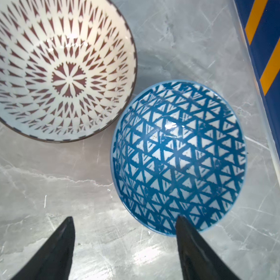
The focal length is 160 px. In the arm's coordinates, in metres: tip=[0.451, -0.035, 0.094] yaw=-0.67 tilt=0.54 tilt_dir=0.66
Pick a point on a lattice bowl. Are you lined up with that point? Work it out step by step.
Lattice bowl: pixel (50, 67)
Spot straight below the gripper: (112, 187)
Offset right in the image ≈ -0.062 m
Offset up in the image ≈ 0.114 m
Image right, in the arm's axes = (cos(yaw), sin(yaw)) = (cos(-0.67), sin(-0.67)) = (0.784, -0.621)
Image up, in the arm's axes = (-sin(yaw), cos(yaw)) = (0.621, 0.784)
Move = offset right × image right + offset up × image up = -0.062 × (0.784, -0.621) + 0.114 × (0.621, 0.784) = (0.022, 0.128) m
Goal = tip + move = (0.451, -0.035) + (0.022, 0.128) = (0.473, 0.093) m
Distance to move = √(0.022² + 0.128²) = 0.130 m
Lined up (within 0.02 m)? 0.130 ≥ 0.02, so no
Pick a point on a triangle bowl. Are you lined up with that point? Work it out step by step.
Triangle bowl: pixel (177, 156)
Spot straight below the gripper: (112, 187)
Offset right in the image ≈ 0.069 m
Offset up in the image ≈ 0.032 m
Image right, in the arm's axes = (cos(yaw), sin(yaw)) = (cos(-0.67), sin(-0.67)) = (0.784, -0.621)
Image up, in the arm's axes = (-sin(yaw), cos(yaw)) = (0.621, 0.784)
Move = offset right × image right + offset up × image up = 0.069 × (0.784, -0.621) + 0.032 × (0.621, 0.784) = (0.074, -0.018) m
Goal = tip + move = (0.451, -0.035) + (0.074, -0.018) = (0.525, -0.053) m
Distance to move = √(0.074² + (-0.018)²) = 0.076 m
Lined up (within 0.02 m)? 0.076 ≥ 0.02, so no
